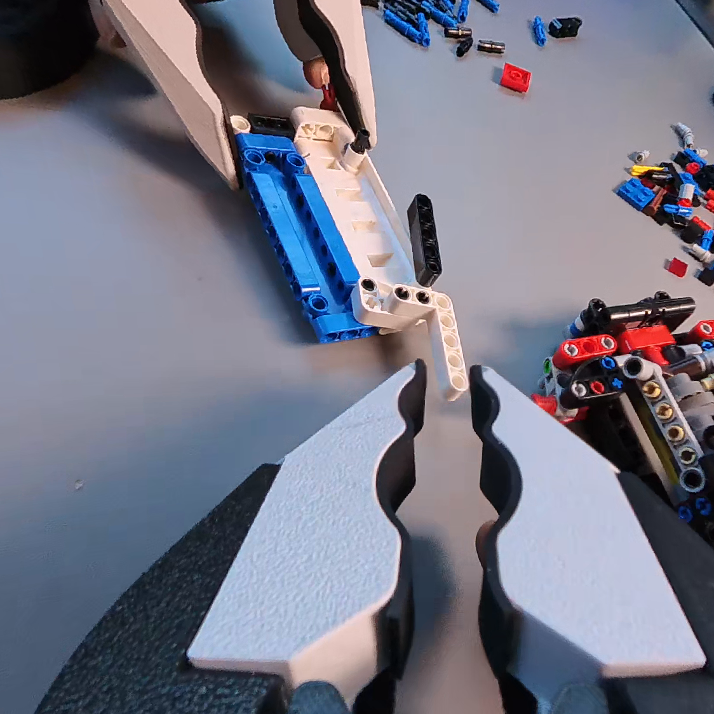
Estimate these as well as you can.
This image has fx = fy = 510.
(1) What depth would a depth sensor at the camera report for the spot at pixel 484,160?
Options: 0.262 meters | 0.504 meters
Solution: 0.262 meters
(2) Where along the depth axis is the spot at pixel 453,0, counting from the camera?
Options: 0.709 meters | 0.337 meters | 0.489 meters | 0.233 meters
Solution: 0.337 meters
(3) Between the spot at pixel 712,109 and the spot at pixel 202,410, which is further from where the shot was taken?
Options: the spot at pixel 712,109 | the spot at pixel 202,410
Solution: the spot at pixel 712,109
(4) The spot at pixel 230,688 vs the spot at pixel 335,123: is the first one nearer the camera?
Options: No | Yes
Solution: Yes
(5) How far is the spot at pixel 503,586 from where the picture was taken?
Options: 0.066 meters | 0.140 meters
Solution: 0.066 meters
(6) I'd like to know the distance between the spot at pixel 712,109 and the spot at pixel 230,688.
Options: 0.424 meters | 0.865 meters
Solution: 0.424 meters
